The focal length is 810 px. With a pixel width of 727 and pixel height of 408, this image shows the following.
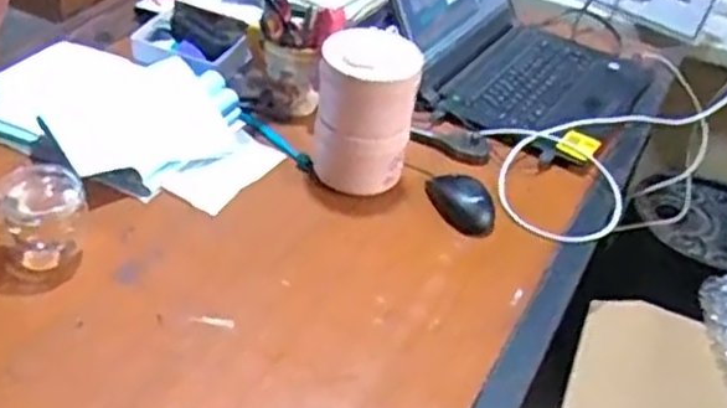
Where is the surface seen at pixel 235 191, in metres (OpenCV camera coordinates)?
(-0.159, -0.015, 1.001)

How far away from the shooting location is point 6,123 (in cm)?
105.9

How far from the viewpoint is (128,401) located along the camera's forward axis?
29.88 inches

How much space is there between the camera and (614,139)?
45.46 inches

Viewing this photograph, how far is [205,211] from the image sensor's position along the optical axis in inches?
38.23

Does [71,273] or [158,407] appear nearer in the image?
[158,407]

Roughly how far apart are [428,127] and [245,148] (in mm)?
263

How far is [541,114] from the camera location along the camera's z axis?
1.240 meters

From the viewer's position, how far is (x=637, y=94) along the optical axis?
4.422 ft

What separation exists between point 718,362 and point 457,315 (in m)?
0.372

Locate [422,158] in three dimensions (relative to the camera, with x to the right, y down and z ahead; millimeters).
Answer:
(79, -62, 1089)

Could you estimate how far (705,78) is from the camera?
59.77 inches

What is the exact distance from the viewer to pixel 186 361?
31.89 inches

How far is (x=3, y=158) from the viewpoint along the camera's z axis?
3.330 feet

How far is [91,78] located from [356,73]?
16.63 inches

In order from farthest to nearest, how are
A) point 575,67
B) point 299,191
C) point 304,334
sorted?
point 575,67 → point 299,191 → point 304,334

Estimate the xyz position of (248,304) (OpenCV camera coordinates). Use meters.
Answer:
(-0.125, 0.109, 0.878)

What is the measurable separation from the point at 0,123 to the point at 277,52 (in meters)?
0.377

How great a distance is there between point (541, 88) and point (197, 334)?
0.717 meters

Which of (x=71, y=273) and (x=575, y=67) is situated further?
(x=575, y=67)

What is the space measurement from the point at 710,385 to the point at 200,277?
2.023ft

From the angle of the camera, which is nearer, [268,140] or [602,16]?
[268,140]

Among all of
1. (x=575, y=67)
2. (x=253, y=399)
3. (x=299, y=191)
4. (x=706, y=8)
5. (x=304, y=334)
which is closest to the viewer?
(x=253, y=399)
